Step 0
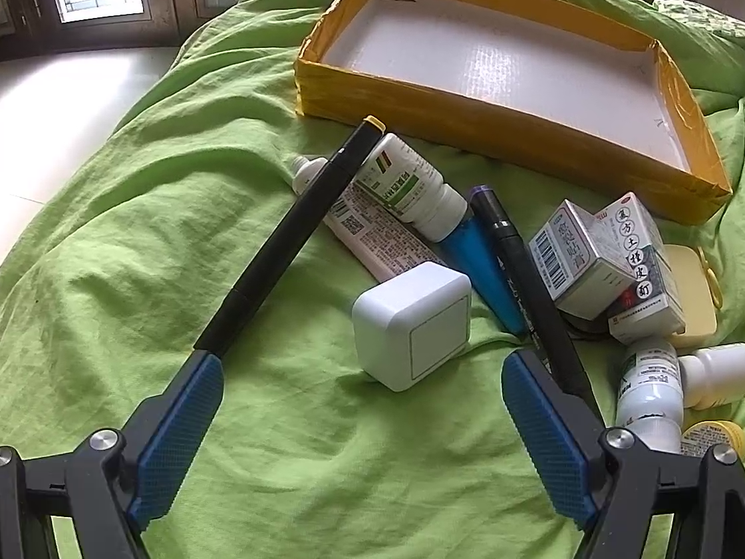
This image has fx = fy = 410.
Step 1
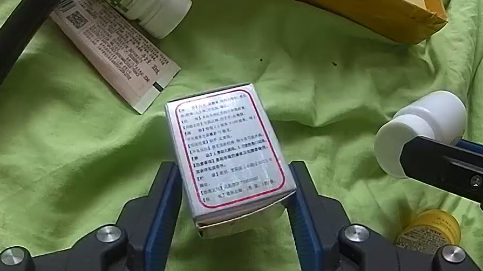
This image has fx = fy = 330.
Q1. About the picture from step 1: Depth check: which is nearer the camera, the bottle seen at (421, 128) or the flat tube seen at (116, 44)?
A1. The bottle.

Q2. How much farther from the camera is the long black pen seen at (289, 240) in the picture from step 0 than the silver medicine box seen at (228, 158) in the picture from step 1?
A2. 74 mm.

